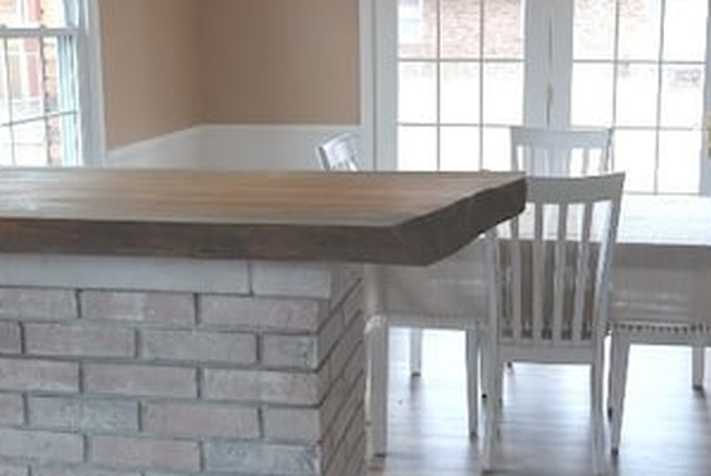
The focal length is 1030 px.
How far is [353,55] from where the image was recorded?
518 centimetres

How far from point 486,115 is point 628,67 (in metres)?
0.74

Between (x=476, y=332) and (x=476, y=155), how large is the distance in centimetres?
191

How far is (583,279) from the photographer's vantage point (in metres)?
3.06

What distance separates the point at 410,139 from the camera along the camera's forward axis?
5.24 metres

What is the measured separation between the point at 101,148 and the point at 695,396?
8.29 ft

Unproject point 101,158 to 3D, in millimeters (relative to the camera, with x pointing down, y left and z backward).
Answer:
(-320, 1009, -4195)

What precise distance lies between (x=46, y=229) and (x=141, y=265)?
0.15 m

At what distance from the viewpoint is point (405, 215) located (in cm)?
154

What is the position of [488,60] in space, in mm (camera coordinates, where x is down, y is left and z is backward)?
(-884, -667, -5068)

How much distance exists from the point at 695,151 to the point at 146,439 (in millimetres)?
3884

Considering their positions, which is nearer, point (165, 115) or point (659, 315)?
point (659, 315)

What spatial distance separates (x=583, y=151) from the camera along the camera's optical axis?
4.27 metres

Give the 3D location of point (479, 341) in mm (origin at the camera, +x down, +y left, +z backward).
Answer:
(358, -431, -3534)

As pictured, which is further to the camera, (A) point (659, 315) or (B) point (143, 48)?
(B) point (143, 48)

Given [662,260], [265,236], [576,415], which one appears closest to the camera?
[265,236]

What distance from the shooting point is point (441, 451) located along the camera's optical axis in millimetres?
3428

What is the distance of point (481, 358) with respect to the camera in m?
3.68

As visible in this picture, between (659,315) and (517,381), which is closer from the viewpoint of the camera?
(659,315)

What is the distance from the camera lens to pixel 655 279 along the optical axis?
317cm

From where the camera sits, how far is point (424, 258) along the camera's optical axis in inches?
59.1

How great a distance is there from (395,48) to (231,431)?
12.1 feet

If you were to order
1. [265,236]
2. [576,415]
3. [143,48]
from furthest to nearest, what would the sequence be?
[143,48], [576,415], [265,236]
